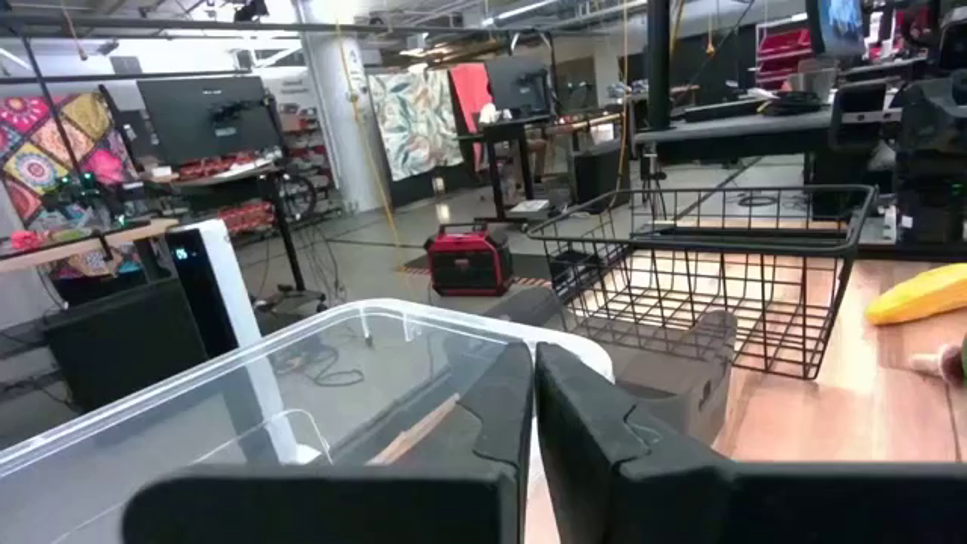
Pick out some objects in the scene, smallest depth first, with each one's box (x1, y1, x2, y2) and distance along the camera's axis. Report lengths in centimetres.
clear plastic container: [0, 299, 612, 544]; 28.8 cm
black monitor: [137, 77, 281, 166]; 226.6 cm
floral fabric: [0, 94, 137, 277]; 258.3 cm
black standing desk: [171, 163, 305, 292]; 270.2 cm
red black jobsite radio: [425, 224, 514, 296]; 297.7 cm
red cloth: [450, 63, 493, 168]; 364.5 cm
black standing desk: [458, 115, 550, 224]; 367.7 cm
black monitor: [487, 56, 550, 116]; 369.7 cm
floral fabric: [369, 71, 462, 181]; 385.4 cm
black monitor: [564, 82, 597, 112]; 437.9 cm

